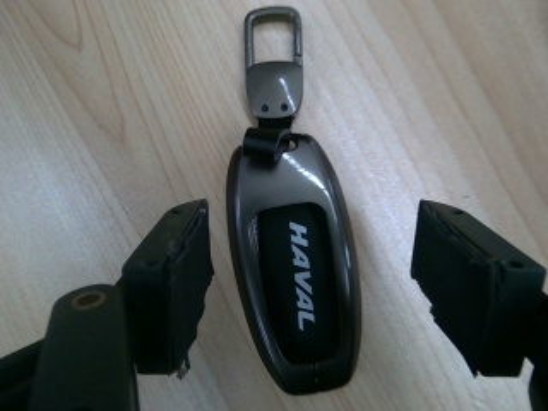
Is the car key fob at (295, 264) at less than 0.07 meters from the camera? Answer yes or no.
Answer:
No.
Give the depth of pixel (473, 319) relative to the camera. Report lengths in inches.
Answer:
Around 2.8 inches.
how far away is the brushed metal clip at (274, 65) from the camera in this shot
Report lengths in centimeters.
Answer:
Depth: 13.2 centimeters.
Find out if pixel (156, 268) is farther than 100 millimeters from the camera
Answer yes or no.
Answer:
No.
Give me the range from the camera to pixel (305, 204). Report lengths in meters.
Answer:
I'd say 0.122 meters.
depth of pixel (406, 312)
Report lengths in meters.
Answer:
Estimated at 0.138 meters.
